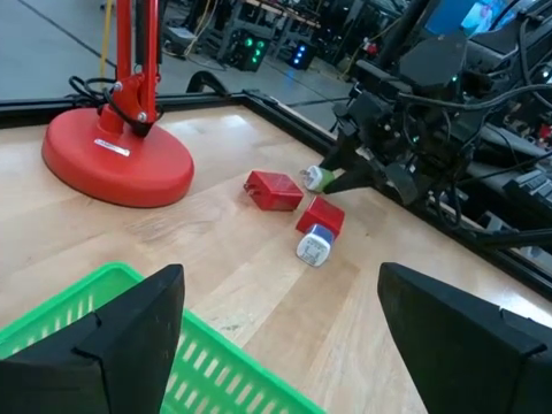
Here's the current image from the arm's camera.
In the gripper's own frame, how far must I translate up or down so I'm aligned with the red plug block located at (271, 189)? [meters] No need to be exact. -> down 0.07
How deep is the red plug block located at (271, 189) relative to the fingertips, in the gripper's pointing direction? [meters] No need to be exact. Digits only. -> 0.31
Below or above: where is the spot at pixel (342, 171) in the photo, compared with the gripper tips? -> above
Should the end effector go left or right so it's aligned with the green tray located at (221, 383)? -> left
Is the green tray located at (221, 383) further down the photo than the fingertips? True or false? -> true
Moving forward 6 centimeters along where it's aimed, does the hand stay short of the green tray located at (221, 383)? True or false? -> false
